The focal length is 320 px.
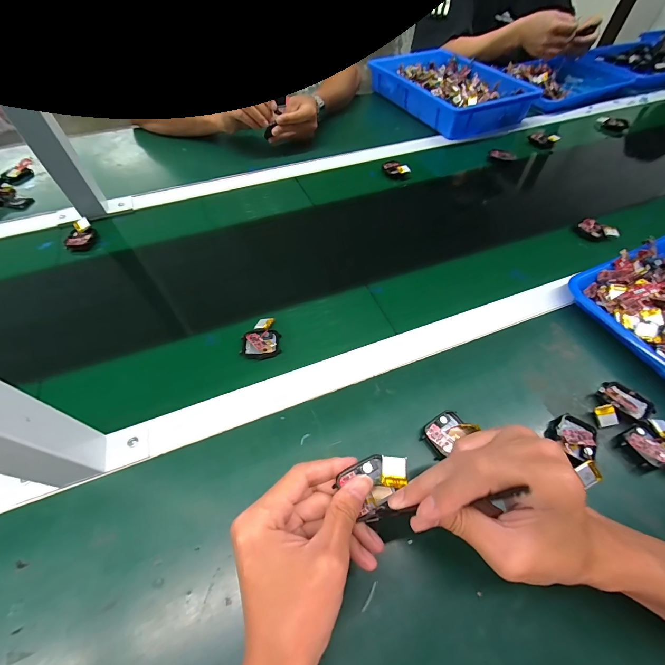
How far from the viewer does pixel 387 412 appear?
0.34m

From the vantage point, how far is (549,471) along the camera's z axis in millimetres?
181

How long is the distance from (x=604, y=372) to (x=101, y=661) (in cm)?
54.7

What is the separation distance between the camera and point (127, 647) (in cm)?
23.9

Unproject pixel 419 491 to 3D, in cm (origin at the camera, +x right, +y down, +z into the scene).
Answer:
(5.8, 10.6, 21.2)

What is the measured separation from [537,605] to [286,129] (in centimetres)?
77.0

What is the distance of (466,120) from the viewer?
661mm

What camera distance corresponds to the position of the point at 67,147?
0.46 meters

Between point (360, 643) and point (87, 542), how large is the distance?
0.788 feet

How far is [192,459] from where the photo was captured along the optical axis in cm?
31.0

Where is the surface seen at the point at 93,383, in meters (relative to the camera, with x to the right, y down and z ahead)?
(-0.280, 0.060, 0.371)

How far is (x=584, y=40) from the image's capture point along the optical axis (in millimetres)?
824

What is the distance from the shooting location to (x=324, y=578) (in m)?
0.19

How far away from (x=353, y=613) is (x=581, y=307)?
0.43 meters

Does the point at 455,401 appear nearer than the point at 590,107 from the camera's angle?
Yes

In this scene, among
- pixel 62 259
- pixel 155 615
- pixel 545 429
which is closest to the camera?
pixel 155 615

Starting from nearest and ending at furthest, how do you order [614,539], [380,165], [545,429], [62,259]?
[614,539] → [545,429] → [62,259] → [380,165]

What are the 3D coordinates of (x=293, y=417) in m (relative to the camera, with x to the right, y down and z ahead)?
(-0.041, 0.091, 0.339)

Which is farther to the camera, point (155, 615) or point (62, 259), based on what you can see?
point (62, 259)

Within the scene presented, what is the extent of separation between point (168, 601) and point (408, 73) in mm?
1091

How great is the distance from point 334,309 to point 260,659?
0.34m

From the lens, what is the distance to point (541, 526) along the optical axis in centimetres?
18.5

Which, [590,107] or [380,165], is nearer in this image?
[380,165]
